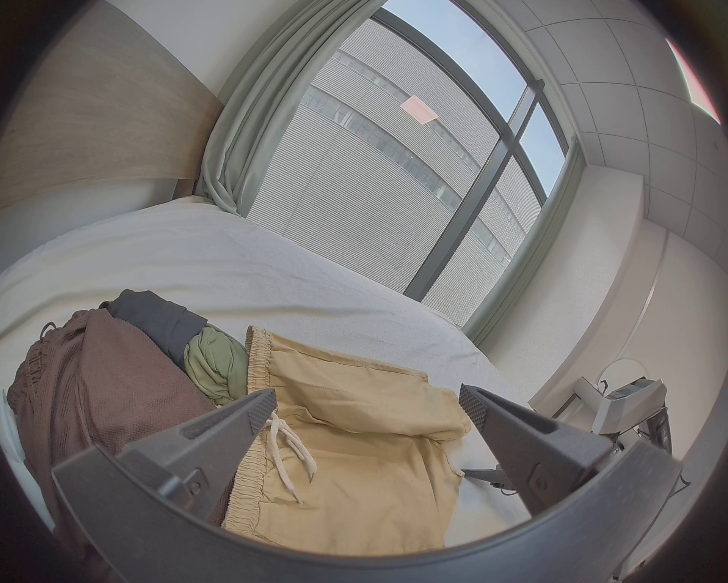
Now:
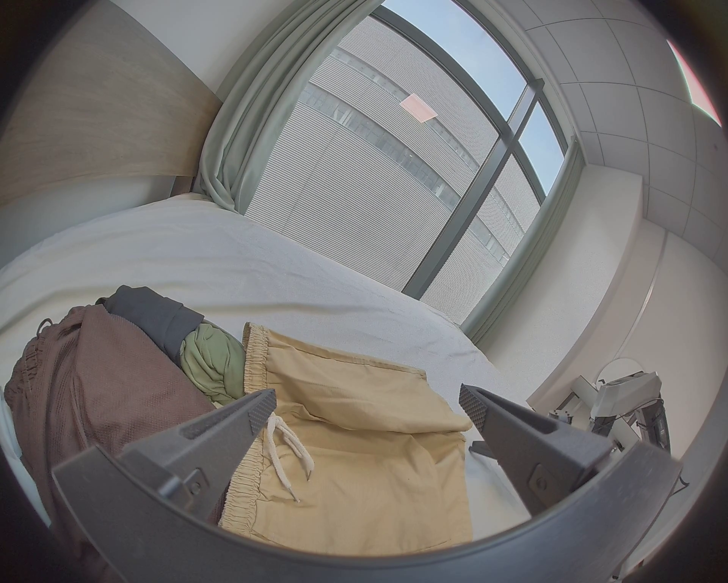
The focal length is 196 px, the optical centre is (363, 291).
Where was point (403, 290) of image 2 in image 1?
[404, 293]
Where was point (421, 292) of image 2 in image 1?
[423, 295]
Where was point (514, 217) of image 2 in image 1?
[516, 218]
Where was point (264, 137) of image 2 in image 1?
[266, 140]
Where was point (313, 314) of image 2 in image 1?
[315, 317]
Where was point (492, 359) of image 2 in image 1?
[494, 361]
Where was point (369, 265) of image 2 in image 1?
[371, 267]
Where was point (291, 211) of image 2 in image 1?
[293, 213]
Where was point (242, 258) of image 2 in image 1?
[244, 261]
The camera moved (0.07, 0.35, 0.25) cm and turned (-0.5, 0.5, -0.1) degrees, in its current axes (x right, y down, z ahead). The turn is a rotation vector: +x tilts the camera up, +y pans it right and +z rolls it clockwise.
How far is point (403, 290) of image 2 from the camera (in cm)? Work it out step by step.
Same point in image 1: (404, 293)
Lens distortion: small
Without the rotation = (404, 293) rotated by (0.5, -0.5, 0.1) degrees = (402, 291)
Shift in x = 402 − 403 = -1 px, too small to triangulate
Depth ≈ 160.2 cm
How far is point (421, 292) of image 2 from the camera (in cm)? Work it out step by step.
Same point in image 1: (423, 295)
Lens distortion: small
Without the rotation = (423, 295) rotated by (0.5, -0.5, 0.1) degrees = (421, 293)
Shift in y = 293 − 292 = 1 px, too small to triangulate
Depth ≈ 149.7 cm
